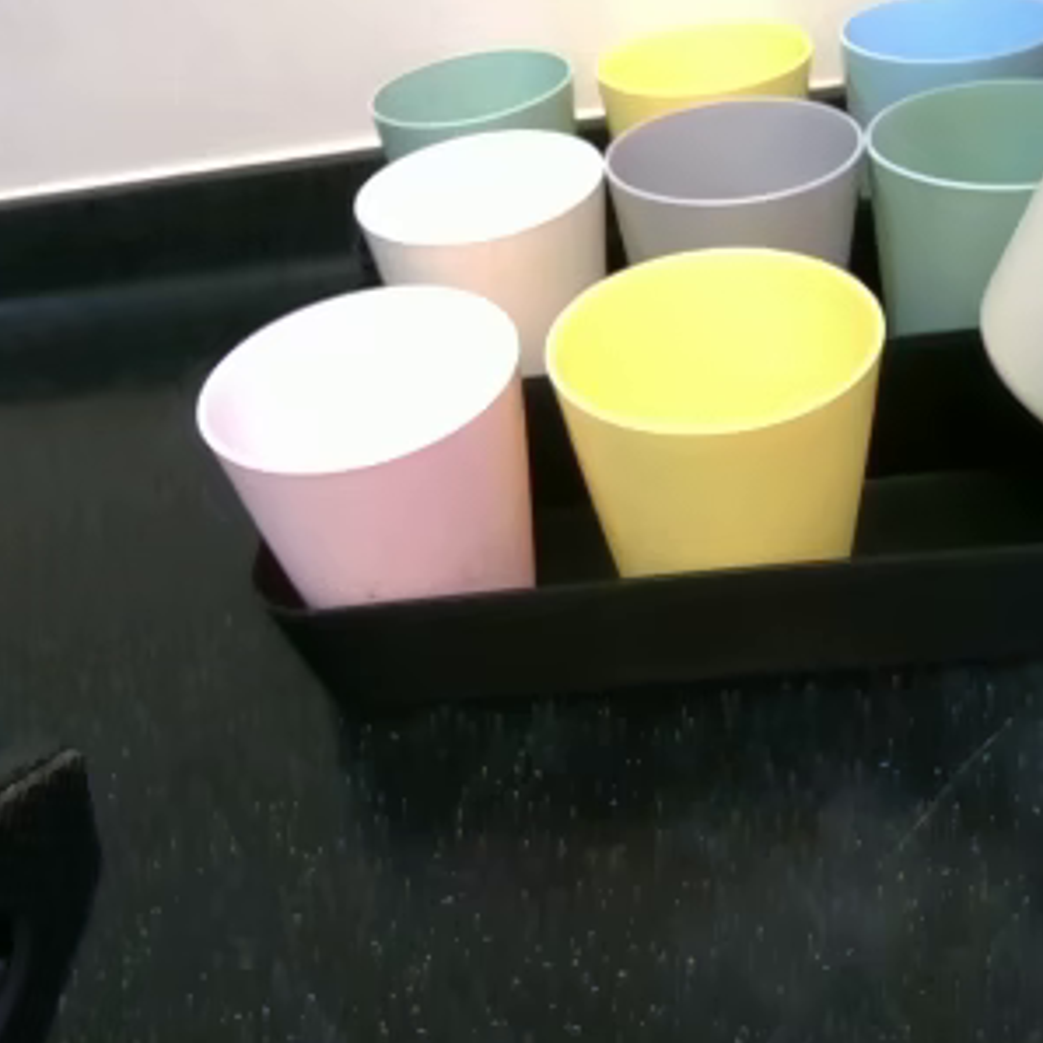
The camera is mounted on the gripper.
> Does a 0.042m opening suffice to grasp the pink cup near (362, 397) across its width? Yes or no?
no
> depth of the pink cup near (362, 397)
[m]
0.311m from the camera.
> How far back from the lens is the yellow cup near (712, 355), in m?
Somewhere near 0.317m.
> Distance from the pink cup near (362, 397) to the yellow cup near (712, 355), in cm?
roughly 9.8cm
